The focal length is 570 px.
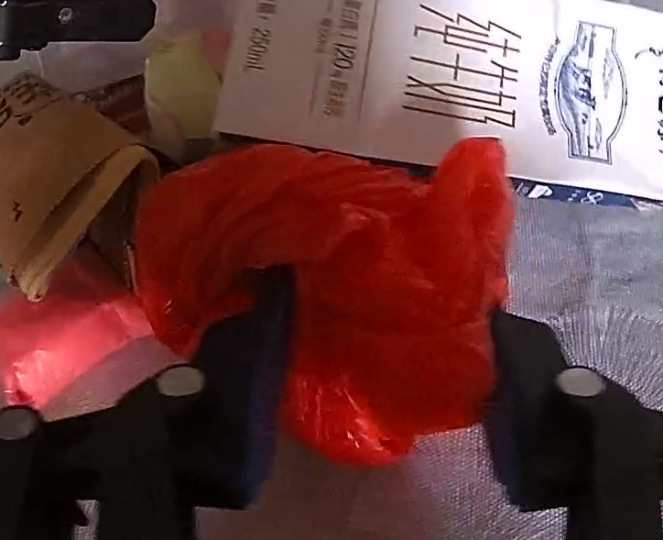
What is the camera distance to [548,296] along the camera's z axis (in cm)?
15.2

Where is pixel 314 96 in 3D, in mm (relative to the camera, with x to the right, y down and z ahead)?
(-4, -40, 126)

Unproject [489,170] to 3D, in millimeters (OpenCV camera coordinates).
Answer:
(31, -19, 108)

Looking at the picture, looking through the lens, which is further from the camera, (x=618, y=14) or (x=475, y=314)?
(x=618, y=14)

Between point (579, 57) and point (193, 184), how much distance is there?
99 mm

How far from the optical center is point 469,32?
0.410 feet

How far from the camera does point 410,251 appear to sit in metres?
0.104

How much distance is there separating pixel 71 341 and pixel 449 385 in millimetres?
109

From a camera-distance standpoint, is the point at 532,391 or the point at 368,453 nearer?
the point at 532,391

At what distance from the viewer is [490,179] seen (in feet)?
0.351

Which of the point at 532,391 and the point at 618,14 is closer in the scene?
the point at 532,391

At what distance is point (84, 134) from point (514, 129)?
11.0 cm

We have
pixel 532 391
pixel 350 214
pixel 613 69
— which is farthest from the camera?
pixel 613 69

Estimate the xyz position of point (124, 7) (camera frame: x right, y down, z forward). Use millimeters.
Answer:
(-66, -78, 154)

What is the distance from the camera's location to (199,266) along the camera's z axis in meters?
0.113

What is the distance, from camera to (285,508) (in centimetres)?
13.3

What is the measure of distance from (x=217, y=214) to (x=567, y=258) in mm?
102

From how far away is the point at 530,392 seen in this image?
0.080m

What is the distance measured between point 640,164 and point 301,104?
0.087 m

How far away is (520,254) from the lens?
161mm

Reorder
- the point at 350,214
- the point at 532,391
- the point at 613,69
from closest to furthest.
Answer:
the point at 532,391 < the point at 350,214 < the point at 613,69

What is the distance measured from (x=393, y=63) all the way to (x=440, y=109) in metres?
0.016

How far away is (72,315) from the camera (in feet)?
0.488
